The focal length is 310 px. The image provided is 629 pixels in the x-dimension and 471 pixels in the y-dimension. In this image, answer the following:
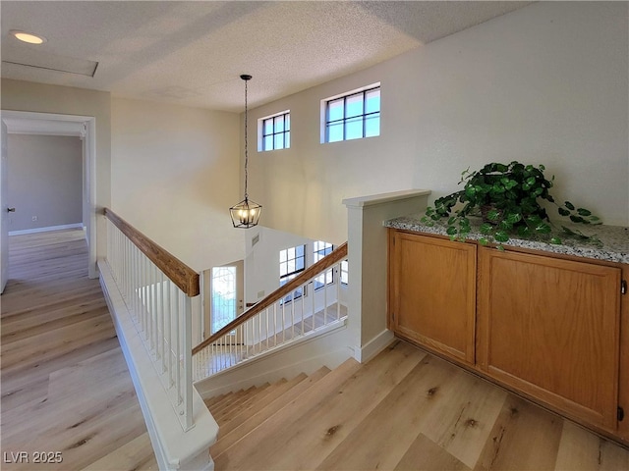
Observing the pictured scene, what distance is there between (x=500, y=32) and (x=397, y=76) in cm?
87

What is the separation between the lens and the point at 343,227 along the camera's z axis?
11.9 ft

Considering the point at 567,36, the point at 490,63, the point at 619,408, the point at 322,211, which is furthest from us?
the point at 322,211

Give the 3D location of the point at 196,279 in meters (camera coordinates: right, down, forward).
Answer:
(-0.45, 0.17, 1.18)

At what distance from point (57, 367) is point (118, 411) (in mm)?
739

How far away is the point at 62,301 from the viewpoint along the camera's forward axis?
3072 millimetres

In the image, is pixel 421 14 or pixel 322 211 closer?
pixel 421 14

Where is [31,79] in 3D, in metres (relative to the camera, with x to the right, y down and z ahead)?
(-3.01, -1.66, 3.33)

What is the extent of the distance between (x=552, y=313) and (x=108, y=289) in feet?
11.4

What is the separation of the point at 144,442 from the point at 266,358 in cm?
162

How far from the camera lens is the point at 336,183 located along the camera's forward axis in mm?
3646

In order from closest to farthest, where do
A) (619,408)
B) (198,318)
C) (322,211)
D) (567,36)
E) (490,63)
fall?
(619,408)
(567,36)
(490,63)
(322,211)
(198,318)

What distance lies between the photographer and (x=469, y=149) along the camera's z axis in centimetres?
242

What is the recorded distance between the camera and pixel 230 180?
5.39m

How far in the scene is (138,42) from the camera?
2.48m

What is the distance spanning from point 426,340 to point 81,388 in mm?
2174

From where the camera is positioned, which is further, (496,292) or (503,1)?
(503,1)

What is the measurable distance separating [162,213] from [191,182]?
657 mm

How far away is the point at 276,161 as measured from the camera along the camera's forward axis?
4.57 metres

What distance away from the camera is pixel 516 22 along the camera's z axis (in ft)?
6.91

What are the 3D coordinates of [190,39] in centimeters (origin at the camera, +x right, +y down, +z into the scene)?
(-97, -153, 244)

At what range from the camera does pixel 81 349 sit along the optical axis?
90.0 inches

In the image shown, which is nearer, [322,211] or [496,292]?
[496,292]
